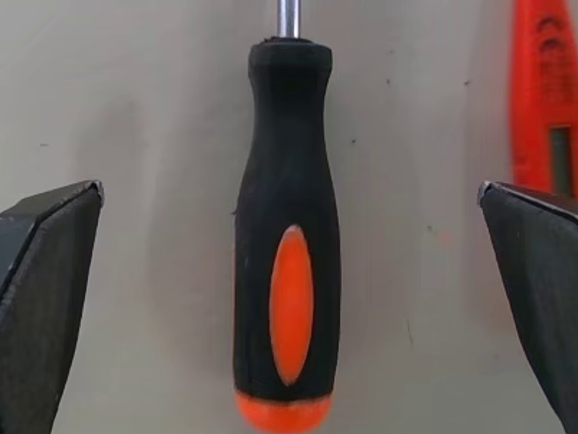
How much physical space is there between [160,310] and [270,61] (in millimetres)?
63

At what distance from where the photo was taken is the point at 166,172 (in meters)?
0.131

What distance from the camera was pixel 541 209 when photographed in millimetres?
88

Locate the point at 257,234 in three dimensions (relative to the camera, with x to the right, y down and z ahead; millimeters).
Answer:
(-7, 3, 118)

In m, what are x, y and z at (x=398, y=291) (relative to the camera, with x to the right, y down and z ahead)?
(0.025, 0.017, 0.137)

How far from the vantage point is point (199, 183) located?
0.132 m

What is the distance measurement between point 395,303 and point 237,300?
39 millimetres

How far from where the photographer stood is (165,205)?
132 mm

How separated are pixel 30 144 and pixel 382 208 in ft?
0.275

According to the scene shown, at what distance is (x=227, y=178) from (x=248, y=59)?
2.8 cm

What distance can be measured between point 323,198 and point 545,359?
51 millimetres

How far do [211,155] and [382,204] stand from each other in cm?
4.2

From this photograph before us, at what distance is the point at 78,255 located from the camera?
0.090 meters

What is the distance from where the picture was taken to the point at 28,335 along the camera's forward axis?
0.224ft

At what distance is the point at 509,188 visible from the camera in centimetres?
10.0

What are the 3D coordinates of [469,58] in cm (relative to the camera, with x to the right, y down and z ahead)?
(4.2, -3.7, 13.3)

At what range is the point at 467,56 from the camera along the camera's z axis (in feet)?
0.436

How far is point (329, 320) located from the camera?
0.122 meters
